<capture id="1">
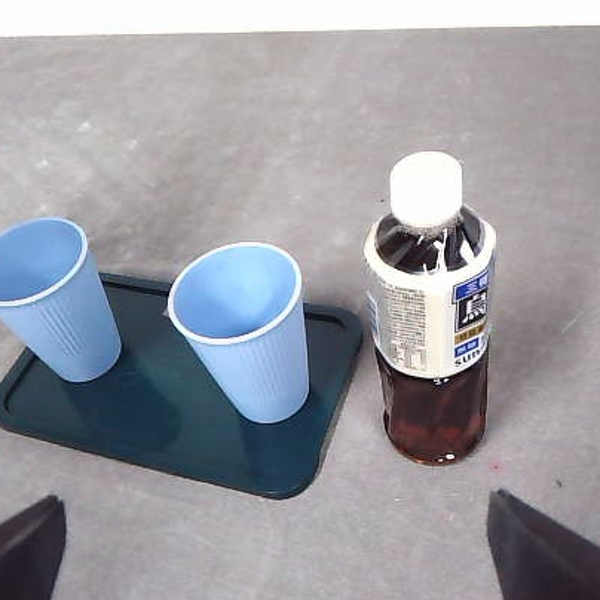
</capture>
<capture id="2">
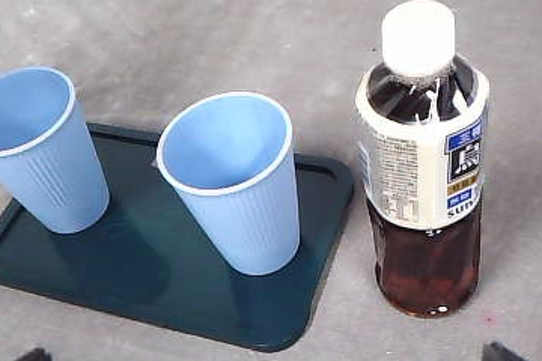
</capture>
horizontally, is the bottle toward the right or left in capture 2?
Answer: right
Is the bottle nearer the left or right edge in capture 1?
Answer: right
